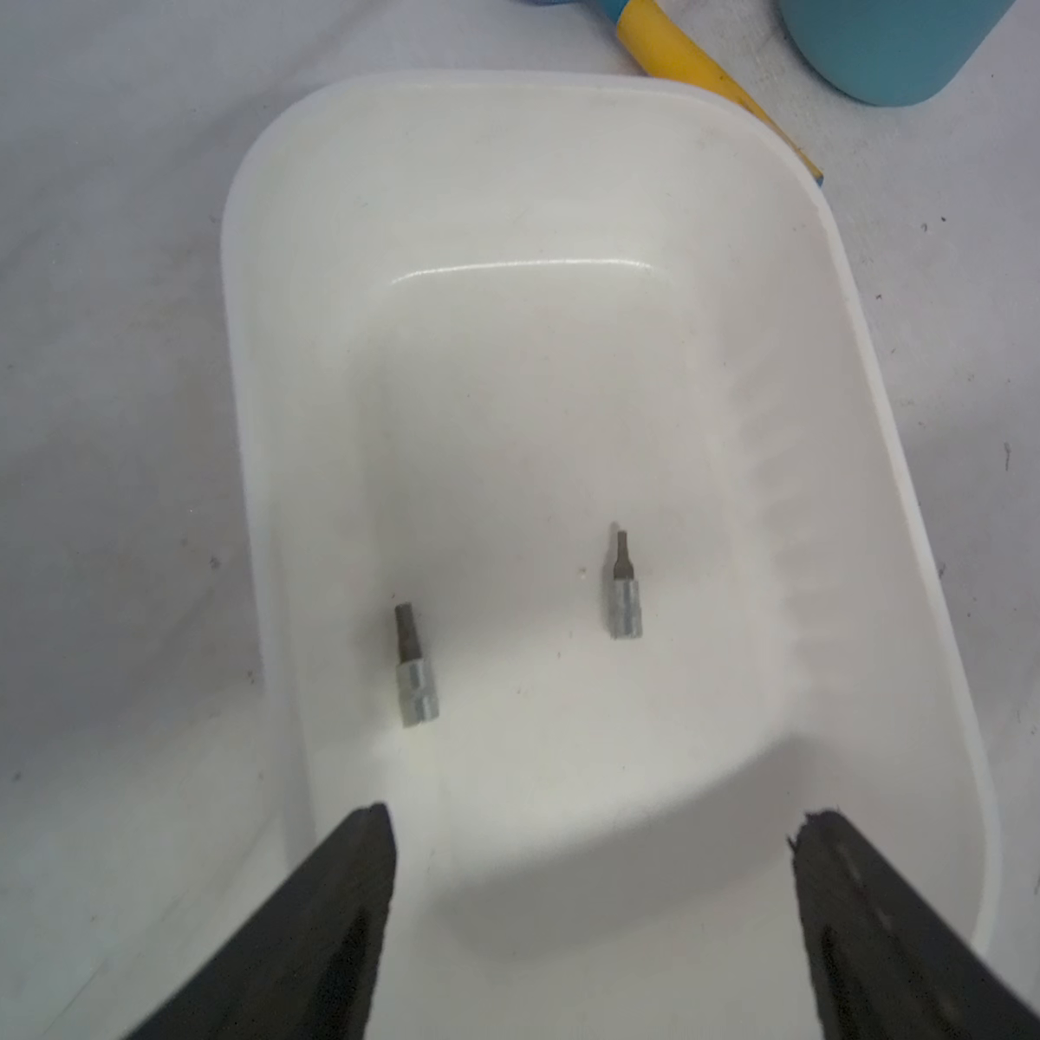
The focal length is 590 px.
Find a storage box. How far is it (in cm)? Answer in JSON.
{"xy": [506, 180], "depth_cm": 18.4}
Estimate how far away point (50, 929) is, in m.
0.152
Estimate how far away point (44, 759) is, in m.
0.158
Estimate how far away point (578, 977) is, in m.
0.178
